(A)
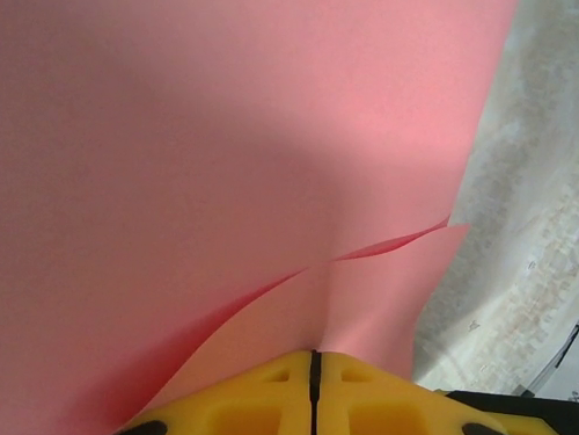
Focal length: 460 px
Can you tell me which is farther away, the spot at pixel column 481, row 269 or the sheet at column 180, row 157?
spot at pixel column 481, row 269
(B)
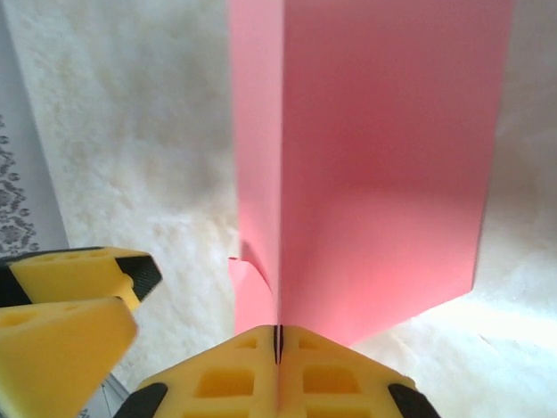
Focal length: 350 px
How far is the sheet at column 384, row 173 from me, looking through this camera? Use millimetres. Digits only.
118
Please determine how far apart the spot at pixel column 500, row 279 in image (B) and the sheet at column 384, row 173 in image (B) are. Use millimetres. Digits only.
50
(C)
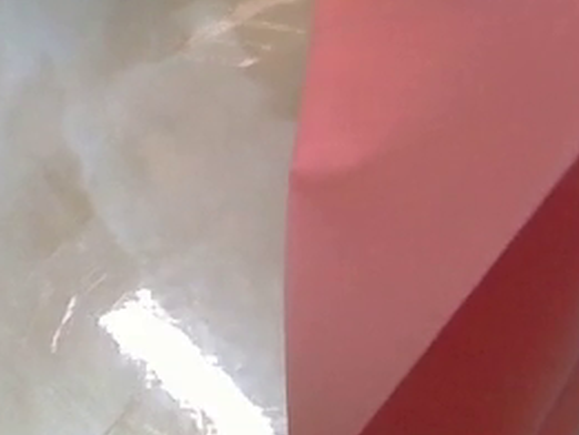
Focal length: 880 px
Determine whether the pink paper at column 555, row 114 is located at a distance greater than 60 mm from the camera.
Yes
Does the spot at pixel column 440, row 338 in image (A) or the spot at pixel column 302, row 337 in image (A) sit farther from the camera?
spot at pixel column 440, row 338 in image (A)
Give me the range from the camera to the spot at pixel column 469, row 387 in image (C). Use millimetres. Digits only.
96
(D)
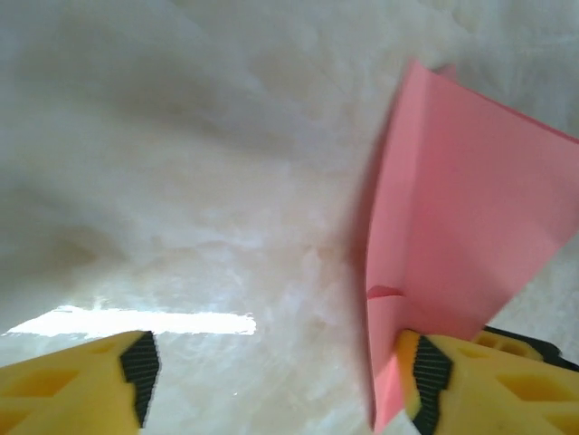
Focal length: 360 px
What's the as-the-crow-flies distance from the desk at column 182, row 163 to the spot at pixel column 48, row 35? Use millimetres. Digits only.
46
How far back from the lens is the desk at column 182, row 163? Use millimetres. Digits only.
113
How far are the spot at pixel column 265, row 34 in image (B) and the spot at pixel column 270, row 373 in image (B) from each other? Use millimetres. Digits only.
137
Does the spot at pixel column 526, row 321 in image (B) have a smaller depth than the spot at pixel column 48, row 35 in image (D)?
No
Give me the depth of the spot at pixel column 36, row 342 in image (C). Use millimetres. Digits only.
120
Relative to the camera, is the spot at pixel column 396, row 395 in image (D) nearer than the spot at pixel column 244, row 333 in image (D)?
No
